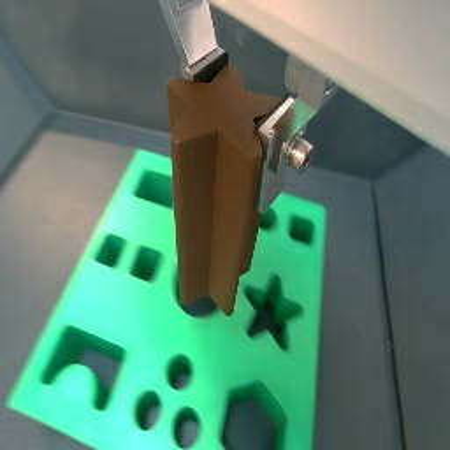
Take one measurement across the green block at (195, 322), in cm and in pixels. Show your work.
Physical size ≈ 22.7 cm
Opposite edges: (69, 283), (317, 360)
Apparent size = √((317 − 69)² + (360 − 283)²) = 260 px
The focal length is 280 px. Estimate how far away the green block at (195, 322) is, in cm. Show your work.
Distance from the camera = focal length × physical size ÷ apparent size = 280 × 22.7 ÷ 260 = 24.4 cm
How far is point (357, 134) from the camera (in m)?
0.37
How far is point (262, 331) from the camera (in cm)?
27.9
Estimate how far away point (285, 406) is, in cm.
21.3
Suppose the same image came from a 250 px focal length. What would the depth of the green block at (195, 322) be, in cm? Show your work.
Distance from the camera = focal length × physical size ÷ apparent size = 250 × 22.7 ÷ 260 = 21.8 cm
